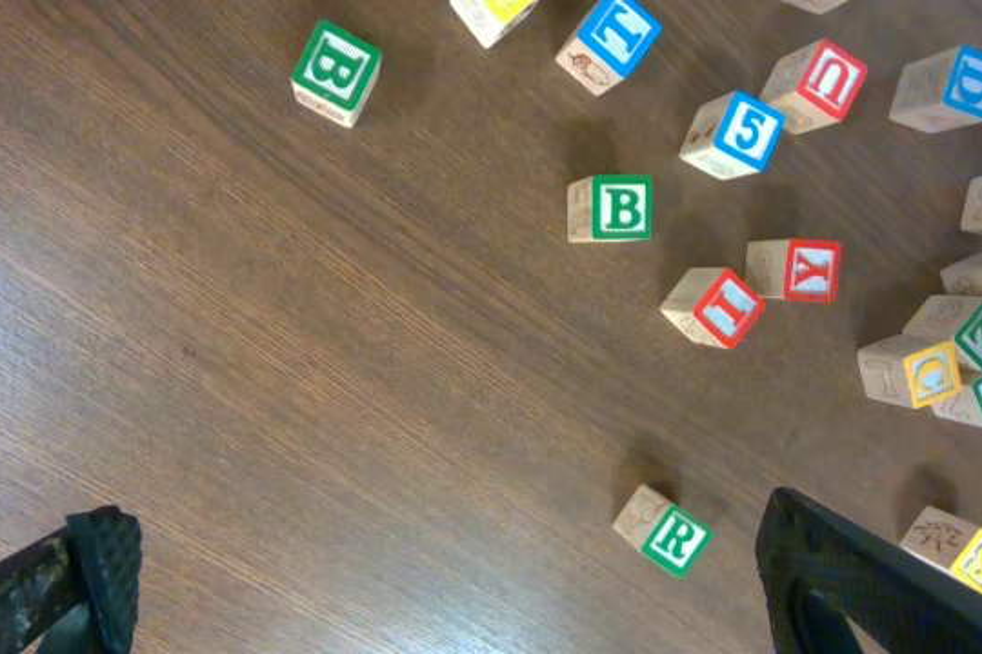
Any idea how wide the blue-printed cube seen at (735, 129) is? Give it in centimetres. Approximately 4.2 cm.
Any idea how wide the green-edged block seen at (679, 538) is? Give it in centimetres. Approximately 2.8 cm.
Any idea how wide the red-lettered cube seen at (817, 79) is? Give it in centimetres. Approximately 4.2 cm.
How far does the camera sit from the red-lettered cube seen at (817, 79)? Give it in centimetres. Approximately 28.7 cm.
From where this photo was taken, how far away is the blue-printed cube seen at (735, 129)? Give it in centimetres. Approximately 28.3 cm.
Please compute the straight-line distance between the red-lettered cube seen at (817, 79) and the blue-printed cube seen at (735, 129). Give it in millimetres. Approximately 51 mm.
